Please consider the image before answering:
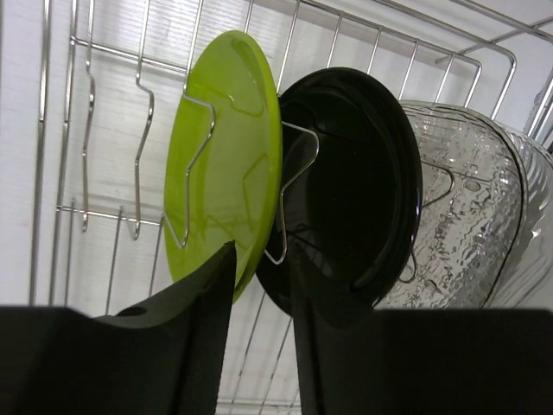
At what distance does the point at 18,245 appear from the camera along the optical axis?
261 millimetres

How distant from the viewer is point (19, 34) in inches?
8.47

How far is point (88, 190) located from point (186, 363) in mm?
229

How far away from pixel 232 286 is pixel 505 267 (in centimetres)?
13.8

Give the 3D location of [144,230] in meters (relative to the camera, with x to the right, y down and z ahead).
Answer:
(-0.108, 0.014, 0.275)

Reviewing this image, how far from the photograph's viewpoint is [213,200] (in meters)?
0.186

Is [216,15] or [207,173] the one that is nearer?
[207,173]

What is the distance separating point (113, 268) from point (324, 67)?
0.769 ft

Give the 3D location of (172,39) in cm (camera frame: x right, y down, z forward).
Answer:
(-7.2, -12.0, 23.2)

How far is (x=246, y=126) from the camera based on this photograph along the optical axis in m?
0.158

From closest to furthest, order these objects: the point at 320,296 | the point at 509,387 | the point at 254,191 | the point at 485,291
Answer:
the point at 509,387 < the point at 320,296 < the point at 254,191 < the point at 485,291

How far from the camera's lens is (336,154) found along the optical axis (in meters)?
0.191

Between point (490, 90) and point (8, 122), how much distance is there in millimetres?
375

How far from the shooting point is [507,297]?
0.585ft

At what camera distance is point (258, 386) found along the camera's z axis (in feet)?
1.169

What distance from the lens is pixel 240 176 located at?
6.36 inches

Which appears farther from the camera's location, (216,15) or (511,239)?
(216,15)

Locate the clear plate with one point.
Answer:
[471,216]
